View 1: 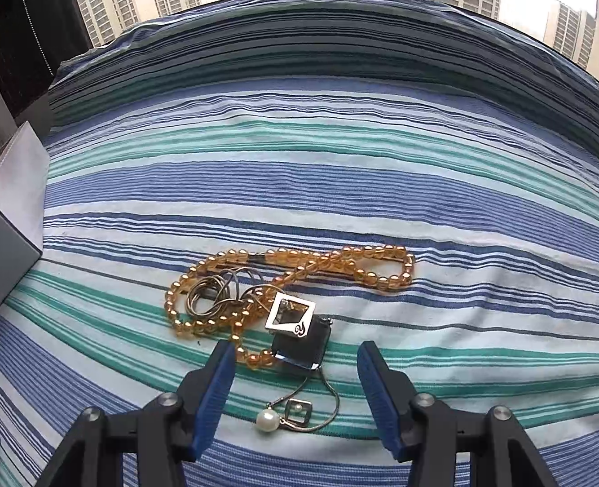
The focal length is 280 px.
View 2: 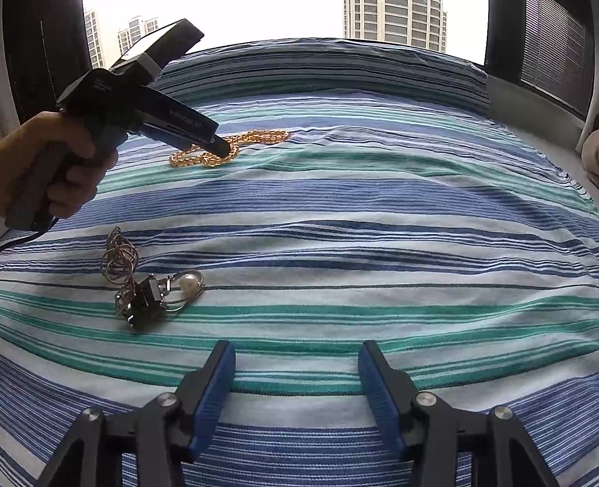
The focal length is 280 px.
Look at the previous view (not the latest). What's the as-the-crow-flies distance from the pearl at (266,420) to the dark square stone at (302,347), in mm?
38 millimeters
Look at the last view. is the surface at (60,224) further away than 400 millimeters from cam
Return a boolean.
false
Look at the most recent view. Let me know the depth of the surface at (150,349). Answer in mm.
116 millimeters
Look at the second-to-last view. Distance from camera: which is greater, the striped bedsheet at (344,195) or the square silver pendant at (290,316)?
the striped bedsheet
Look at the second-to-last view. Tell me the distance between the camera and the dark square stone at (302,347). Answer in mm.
116 millimeters
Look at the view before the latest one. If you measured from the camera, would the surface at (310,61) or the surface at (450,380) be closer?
the surface at (450,380)
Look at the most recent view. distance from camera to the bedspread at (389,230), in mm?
178 millimeters
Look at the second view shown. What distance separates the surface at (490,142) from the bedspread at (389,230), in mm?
323 millimeters
